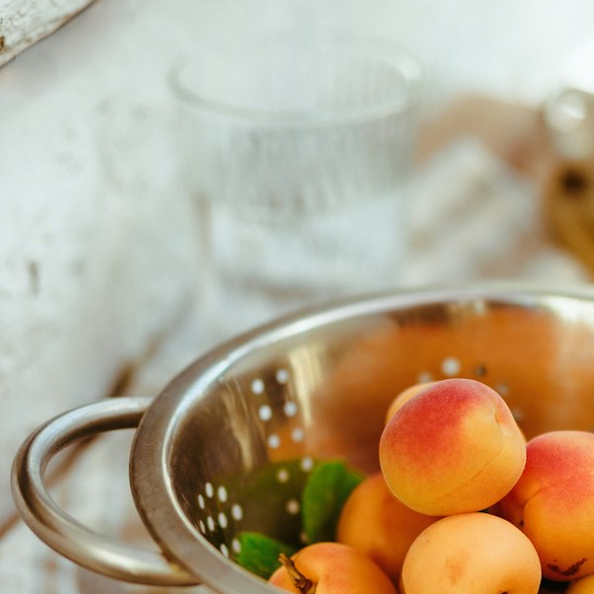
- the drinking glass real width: 93 millimetres
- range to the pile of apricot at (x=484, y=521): 589 millimetres
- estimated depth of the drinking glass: 803 millimetres
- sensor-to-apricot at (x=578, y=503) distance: 614 millimetres
